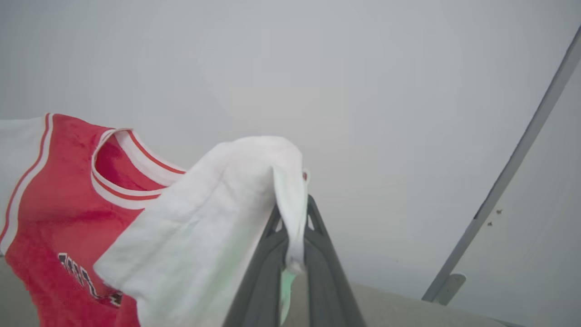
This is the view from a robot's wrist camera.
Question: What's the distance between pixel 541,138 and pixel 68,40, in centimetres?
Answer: 104 cm.

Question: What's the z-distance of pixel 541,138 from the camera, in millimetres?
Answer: 408 mm.

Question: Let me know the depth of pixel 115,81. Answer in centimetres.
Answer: 52 cm.

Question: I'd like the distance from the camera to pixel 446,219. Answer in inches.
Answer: 19 in.

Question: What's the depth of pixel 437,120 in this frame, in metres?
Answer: 0.39 m.

